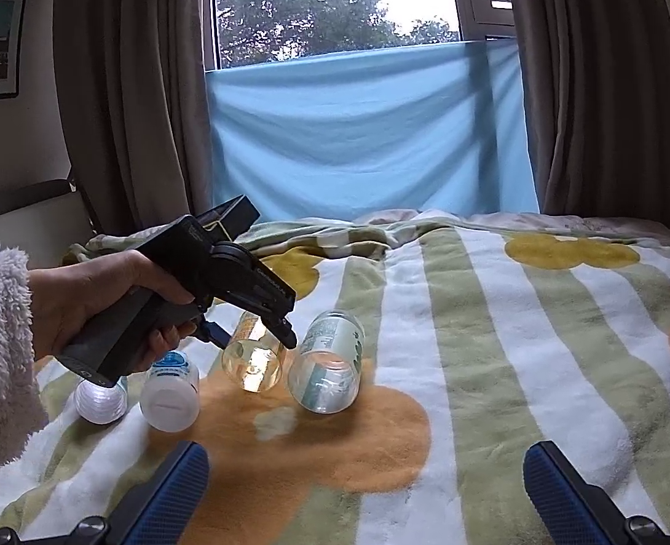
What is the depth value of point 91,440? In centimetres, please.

approximately 31.2 centimetres

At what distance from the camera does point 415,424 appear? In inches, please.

approximately 11.2 inches

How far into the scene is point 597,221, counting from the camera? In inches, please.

approximately 32.0 inches

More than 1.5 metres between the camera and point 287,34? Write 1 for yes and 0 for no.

0

